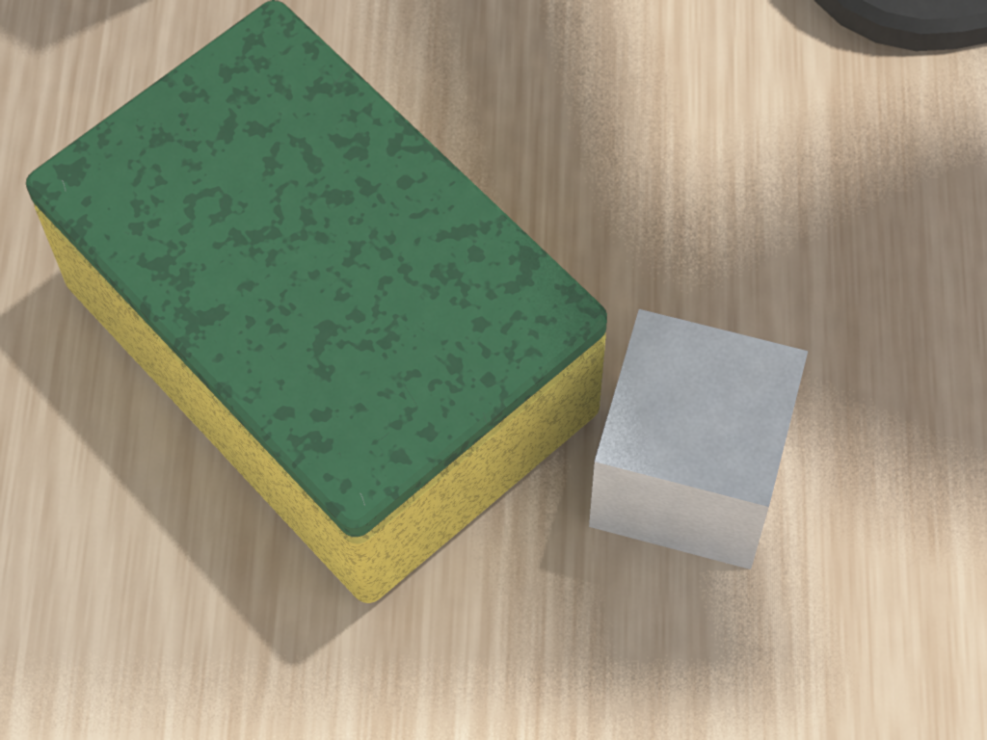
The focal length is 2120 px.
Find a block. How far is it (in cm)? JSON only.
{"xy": [695, 438], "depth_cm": 35.2}
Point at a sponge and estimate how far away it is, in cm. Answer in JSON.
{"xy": [323, 296], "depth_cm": 35.4}
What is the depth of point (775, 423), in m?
0.354
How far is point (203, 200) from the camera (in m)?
0.362
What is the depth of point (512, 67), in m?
0.420
